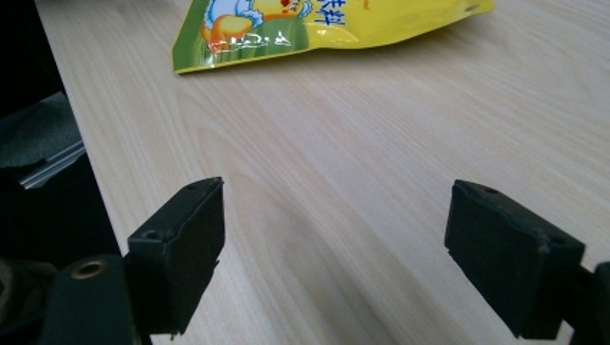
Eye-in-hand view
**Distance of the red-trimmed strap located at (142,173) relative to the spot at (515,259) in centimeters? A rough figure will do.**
Not in this picture

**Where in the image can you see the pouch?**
(317,29)

